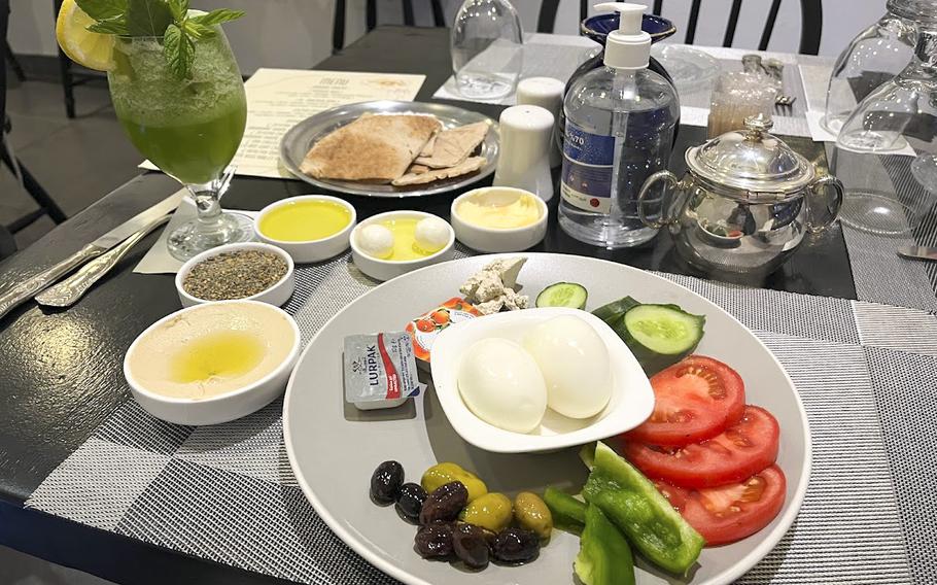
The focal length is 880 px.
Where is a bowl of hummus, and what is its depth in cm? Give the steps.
Position in the image: (212, 362)
Edge pixels: (128, 382), (299, 339)
Size in pixels = sqrt((299 - 128)^2 + (382 - 339)^2) = 176 px
Physical size ≈ 10.2 cm
Distance from the camera = focal length * physical size / size in pixels = 880 * 10.2 / 176 = 51.0 cm
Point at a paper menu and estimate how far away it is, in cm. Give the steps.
Position in the image: (303, 103)
Edge pixels: (144, 167), (424, 76)
Size in pixels = sqrt((424 - 144)^2 + (167 - 76)^2) = 294 px
Physical size ≈ 29.5 cm
Distance from the camera = focal length * physical size / size in pixels = 880 * 29.5 / 294 = 88.3 cm
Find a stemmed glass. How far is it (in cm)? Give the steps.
Position in the image: (185, 129)
Edge pixels: (159, 38), (220, 244)
Size in pixels = sqrt((220 - 159)^2 + (244 - 38)^2) = 215 px
Physical size ≈ 14.7 cm
Distance from the camera = focal length * physical size / size in pixels = 880 * 14.7 / 215 = 60.2 cm
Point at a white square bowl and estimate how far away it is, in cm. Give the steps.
Position in the image: (552, 422)
Edge pixels: (432, 371), (653, 404)
Size in pixels = sqrt((653 - 432)^2 + (404 - 371)^2) = 223 px
Physical size ≈ 11.7 cm
Distance from the camera = focal length * physical size / size in pixels = 880 * 11.7 / 223 = 46.2 cm
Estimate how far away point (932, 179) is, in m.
0.728
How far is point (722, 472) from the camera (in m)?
0.427
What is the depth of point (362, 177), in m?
0.699
